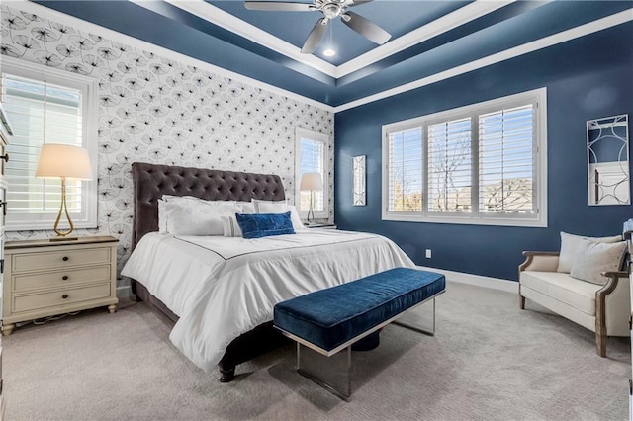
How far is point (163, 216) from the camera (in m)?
3.262
